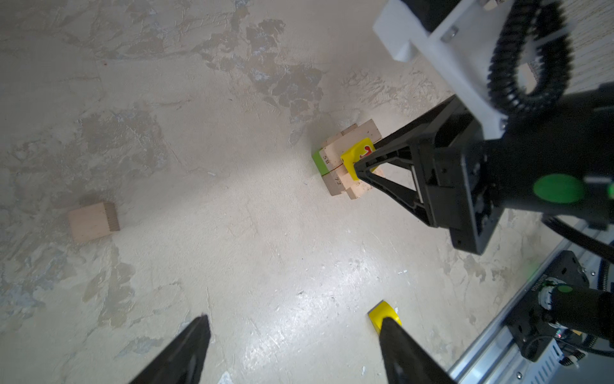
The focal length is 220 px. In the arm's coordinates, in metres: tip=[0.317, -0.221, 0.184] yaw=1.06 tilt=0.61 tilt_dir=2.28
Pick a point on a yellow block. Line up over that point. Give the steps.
Yellow block: pixel (380, 309)
Going straight down, the gripper lands at: (259, 246)
Offset right in the picture: about 0.157 m
Offset up in the picture: about -0.083 m
Picture right, in the arm's axes = (cos(yaw), sin(yaw)) = (cos(1.06), sin(1.06)) = (0.489, 0.872)
Picture up, in the arm's axes = (-sin(yaw), cos(yaw)) = (-0.872, 0.489)
Move = offset right * picture right + offset up * picture up = 0.157 * (0.489, 0.872) + (-0.083) * (-0.872, 0.489) = (0.149, 0.096) m
New position = tip + move = (0.317, -0.221) + (0.149, 0.096) = (0.466, -0.125) m
Distance to move = sqrt(0.149^2 + 0.096^2) = 0.177 m
Lined up to begin with (within 0.02 m)? 0.177 >= 0.02, so no
